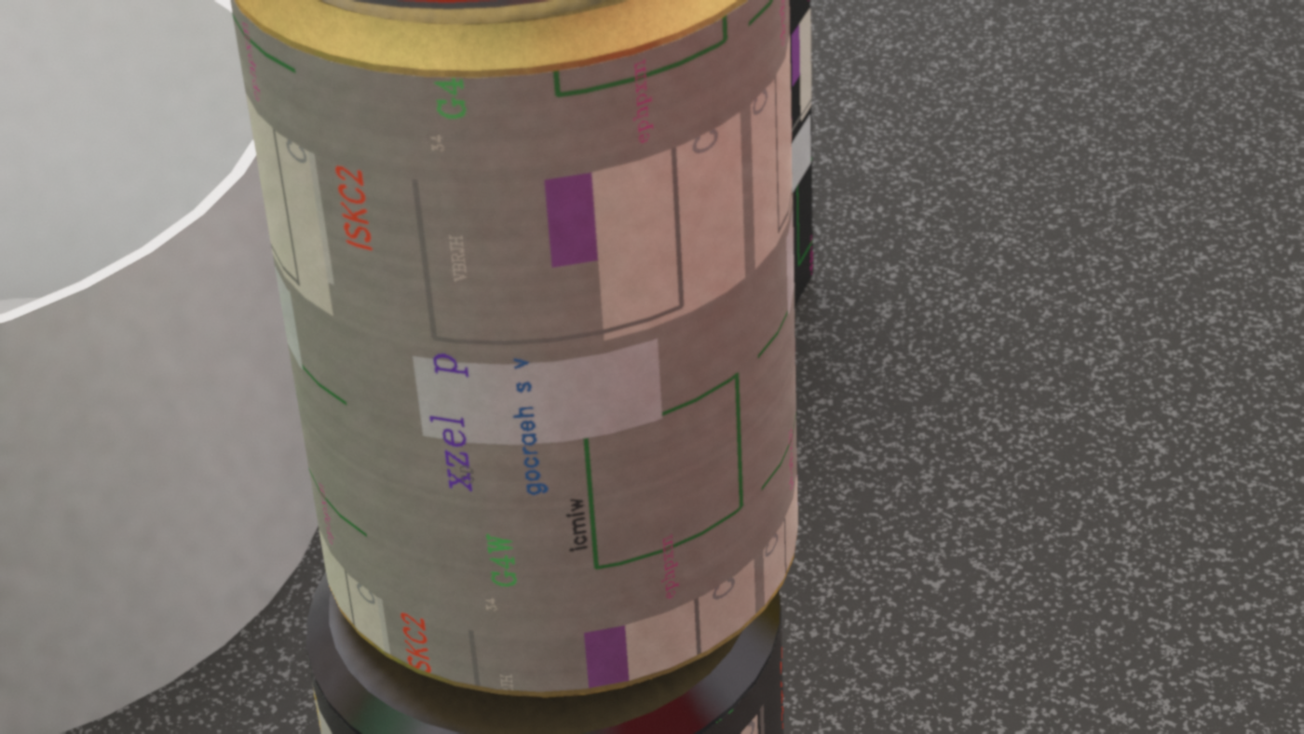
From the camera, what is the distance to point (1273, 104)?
0.766m

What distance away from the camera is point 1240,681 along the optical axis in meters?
0.551

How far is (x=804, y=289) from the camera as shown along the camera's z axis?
69.0 cm

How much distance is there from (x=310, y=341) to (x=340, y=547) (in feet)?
0.123

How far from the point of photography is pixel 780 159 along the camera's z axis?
1.049 ft

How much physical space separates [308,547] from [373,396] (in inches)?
11.63

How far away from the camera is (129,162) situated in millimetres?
666

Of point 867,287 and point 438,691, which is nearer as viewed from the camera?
point 438,691

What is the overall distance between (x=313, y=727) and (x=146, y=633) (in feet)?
0.148

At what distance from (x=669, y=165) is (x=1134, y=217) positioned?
441 mm

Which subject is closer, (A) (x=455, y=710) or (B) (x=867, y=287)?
(A) (x=455, y=710)

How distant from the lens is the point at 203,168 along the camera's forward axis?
0.650 metres

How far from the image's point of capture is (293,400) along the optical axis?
0.585 meters

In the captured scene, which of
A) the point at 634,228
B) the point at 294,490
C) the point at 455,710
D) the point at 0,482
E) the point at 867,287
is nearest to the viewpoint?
the point at 634,228

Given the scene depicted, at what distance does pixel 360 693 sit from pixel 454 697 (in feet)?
0.047

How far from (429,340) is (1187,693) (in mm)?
295

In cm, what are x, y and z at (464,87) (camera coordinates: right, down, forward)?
(-2.3, -3.4, 28.5)

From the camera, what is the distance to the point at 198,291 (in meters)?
0.528

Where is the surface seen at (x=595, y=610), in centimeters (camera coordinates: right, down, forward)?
(-0.8, 3.4, 33.4)

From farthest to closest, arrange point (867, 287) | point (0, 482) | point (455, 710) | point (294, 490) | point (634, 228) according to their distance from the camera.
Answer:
point (867, 287)
point (294, 490)
point (0, 482)
point (455, 710)
point (634, 228)

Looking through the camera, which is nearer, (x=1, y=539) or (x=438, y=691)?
(x=438, y=691)

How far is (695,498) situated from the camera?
0.330 meters

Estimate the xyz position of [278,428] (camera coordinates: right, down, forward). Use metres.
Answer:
(-0.091, 0.015, 0.576)
